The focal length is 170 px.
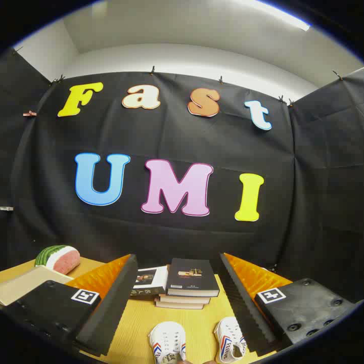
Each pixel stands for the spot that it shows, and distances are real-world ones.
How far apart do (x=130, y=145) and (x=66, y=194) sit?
1.642ft

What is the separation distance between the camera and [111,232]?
81.4 centimetres

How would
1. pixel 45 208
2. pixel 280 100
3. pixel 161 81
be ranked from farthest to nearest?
pixel 280 100 > pixel 161 81 > pixel 45 208

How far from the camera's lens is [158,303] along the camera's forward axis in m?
0.400

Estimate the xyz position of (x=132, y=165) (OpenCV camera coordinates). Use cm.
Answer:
(-27.0, -10.7, 86.9)

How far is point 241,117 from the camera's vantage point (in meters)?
1.004

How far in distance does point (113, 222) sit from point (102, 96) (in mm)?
927

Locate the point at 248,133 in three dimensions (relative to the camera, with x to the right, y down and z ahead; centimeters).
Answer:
(43.9, -37.4, 99.7)

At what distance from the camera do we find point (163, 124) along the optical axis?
0.915 m

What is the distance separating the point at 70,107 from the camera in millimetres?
842

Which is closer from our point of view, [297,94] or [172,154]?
[172,154]

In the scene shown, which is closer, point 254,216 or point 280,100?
point 254,216

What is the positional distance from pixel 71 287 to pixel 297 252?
1.259 meters

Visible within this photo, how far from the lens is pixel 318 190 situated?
84.6 cm

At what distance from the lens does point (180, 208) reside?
880mm

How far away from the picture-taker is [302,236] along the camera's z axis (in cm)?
85.8

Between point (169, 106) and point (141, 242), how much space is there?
0.939 meters
